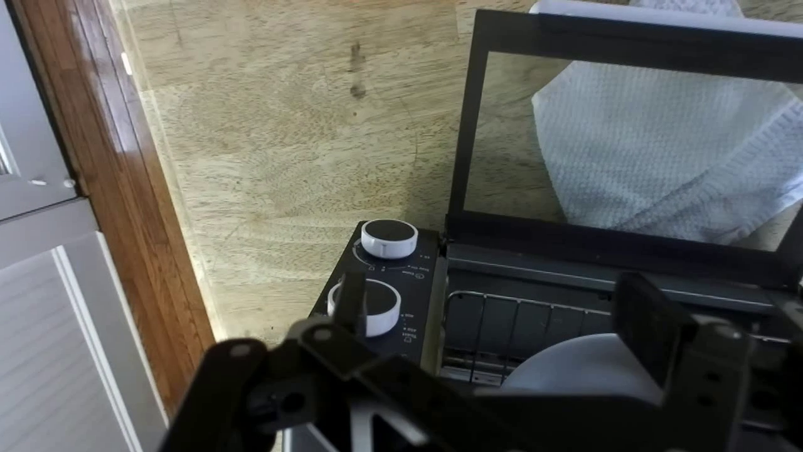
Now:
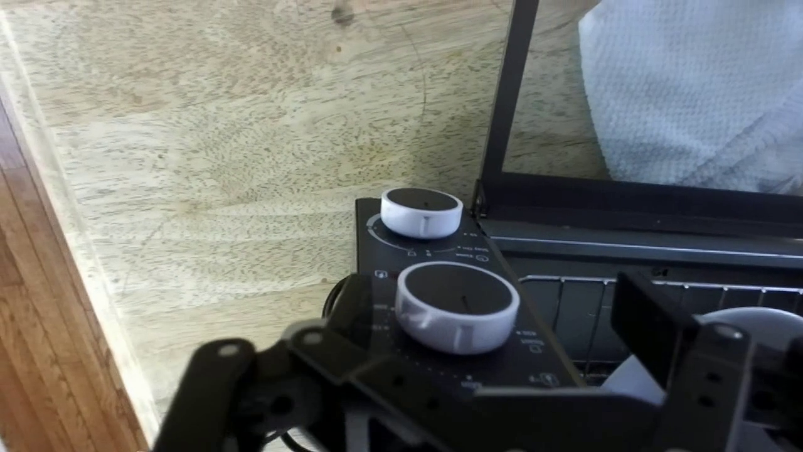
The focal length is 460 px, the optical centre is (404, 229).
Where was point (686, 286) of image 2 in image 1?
[586, 312]
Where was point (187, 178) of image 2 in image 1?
[253, 197]
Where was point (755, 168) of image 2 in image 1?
[696, 218]
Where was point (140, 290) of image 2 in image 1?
[223, 269]
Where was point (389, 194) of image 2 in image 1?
[367, 225]
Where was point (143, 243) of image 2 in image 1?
[226, 238]
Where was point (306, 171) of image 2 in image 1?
[331, 197]
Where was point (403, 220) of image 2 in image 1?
[371, 245]
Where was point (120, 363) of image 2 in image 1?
[210, 316]
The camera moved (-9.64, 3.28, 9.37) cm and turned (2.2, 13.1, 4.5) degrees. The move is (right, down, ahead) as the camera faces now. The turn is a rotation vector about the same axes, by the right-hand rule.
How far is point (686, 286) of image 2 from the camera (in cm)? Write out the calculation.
Same point in image 1: (586, 312)
Lens distortion: small
Without the rotation = (586, 312) rotated by (-2.2, -13.1, -4.5) degrees = (480, 315)
Parallax in x = 480 − 686 = -206 px
Pixels from centre = 480 − 404 = 76 px
Depth = (focal length × move right − pixels from centre × move ahead) / parallax = (460 × (-9.64) − 76 × 9.37) / (-206) = (-4434.4 − 712.12) / (-206) = -5146.52 / (-206) = 25.0 cm
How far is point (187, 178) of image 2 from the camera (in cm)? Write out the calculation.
Same point in image 1: (253, 197)
Lens distortion: small
Without the rotation = (253, 197) rotated by (-2.2, -13.1, -4.5) degrees = (123, 230)
Parallax in x = 123 − 187 = -64 px
Pixels from centre = 123 − 404 = -281 px
Depth = (focal length × move right − pixels from centre × move ahead) / parallax = (460 × (-9.64) − (-281) × 9.37) / (-64) = (-4434.4 − (-2632.97)) / (-64) = -1801.43 / (-64) = 28.1 cm
